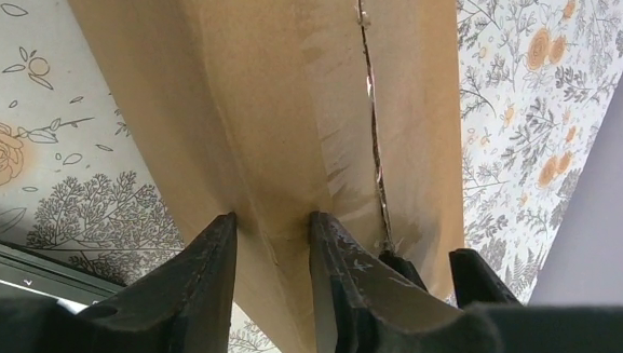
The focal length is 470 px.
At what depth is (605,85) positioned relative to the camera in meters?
0.593

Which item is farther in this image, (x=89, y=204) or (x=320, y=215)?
(x=89, y=204)

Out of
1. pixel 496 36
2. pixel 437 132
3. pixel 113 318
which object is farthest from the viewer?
pixel 496 36

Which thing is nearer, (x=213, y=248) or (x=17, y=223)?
(x=213, y=248)

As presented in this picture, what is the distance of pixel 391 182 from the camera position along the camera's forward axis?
162 millimetres

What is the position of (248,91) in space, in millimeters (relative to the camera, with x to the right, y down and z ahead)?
(-16, -22, 117)

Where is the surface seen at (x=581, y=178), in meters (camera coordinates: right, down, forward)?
(0.377, 0.003, 0.670)

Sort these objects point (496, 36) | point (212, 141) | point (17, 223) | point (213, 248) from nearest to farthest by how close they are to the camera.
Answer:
1. point (213, 248)
2. point (212, 141)
3. point (17, 223)
4. point (496, 36)

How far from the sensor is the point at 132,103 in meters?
0.184

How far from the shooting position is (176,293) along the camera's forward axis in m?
0.080

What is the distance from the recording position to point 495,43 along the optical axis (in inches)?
15.78

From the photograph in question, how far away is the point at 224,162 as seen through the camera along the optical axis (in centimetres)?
13.1

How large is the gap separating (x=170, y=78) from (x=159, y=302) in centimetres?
7.6

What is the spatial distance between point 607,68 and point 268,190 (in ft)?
1.964

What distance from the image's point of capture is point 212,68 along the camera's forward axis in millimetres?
109

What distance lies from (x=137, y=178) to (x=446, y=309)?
0.632ft

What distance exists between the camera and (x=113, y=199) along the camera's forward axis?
22.8 centimetres

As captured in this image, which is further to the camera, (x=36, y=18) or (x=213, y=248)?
(x=36, y=18)

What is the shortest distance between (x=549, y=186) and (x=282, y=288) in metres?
0.537

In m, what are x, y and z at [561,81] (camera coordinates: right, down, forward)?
(0.269, -0.103, 0.512)

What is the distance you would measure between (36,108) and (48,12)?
4.0 centimetres

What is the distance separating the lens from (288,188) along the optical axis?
0.445ft

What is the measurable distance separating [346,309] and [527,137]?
48.8 centimetres
